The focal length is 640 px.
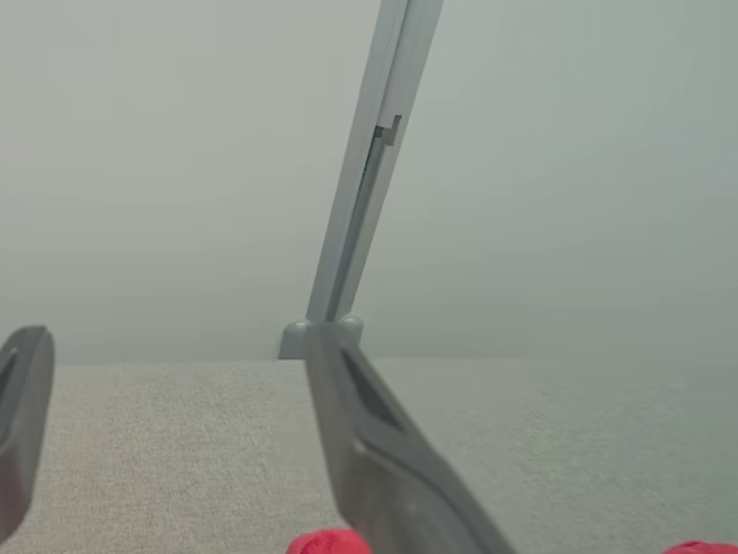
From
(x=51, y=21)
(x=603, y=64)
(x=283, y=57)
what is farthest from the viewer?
(x=603, y=64)

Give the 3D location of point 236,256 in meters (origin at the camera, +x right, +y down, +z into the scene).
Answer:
(-0.148, -0.023, 0.729)

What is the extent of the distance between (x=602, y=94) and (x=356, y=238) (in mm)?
334

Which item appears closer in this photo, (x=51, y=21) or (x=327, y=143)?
(x=51, y=21)

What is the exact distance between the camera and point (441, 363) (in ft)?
1.85

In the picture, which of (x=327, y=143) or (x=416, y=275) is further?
(x=416, y=275)

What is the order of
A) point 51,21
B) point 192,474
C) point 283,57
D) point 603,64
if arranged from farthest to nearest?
point 603,64
point 283,57
point 51,21
point 192,474

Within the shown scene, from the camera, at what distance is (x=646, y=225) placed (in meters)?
0.98

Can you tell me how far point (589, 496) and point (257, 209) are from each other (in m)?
0.42

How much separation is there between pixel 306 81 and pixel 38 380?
24.43 inches

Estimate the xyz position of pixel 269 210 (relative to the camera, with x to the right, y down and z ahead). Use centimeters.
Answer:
(-10.9, -7.3, 71.9)

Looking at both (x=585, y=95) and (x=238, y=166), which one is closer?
(x=238, y=166)

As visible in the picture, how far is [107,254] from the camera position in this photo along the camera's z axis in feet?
2.15

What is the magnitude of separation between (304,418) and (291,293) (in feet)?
1.20

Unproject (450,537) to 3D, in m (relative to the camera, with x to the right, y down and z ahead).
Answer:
(0.008, 0.027, 0.071)

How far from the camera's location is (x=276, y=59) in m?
0.64

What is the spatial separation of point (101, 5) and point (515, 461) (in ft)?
1.63

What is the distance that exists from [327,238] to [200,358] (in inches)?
8.40

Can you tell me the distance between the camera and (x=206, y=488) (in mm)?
351

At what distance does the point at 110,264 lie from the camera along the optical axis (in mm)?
662

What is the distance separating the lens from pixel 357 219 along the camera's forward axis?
789mm

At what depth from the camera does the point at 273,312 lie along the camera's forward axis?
0.79m

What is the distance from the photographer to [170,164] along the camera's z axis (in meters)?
0.64
